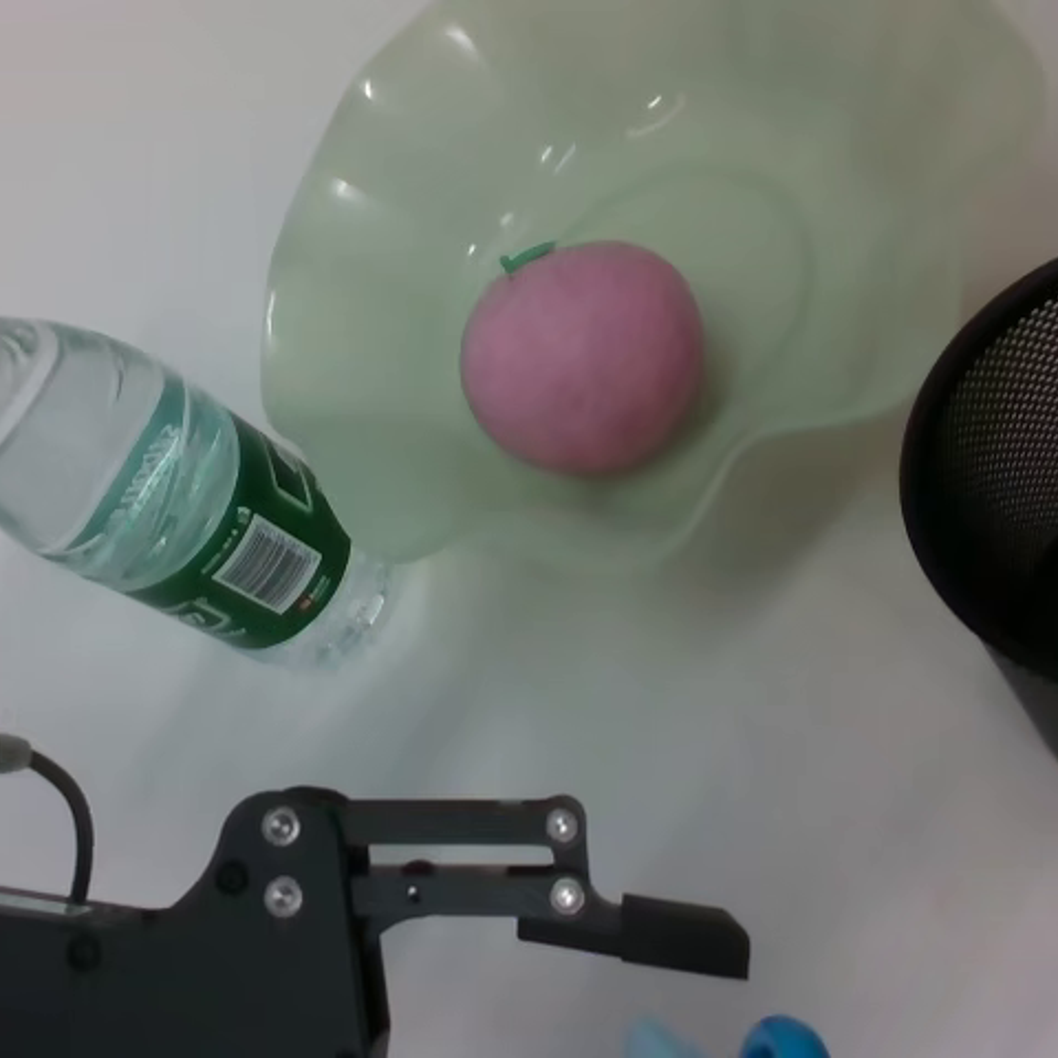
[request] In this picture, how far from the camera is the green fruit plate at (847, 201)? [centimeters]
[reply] 37.3 cm
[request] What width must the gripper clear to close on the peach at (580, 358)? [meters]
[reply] 0.065 m
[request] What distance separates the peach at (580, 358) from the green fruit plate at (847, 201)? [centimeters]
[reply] 9.6 cm
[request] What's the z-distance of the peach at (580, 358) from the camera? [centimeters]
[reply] 34.1 cm
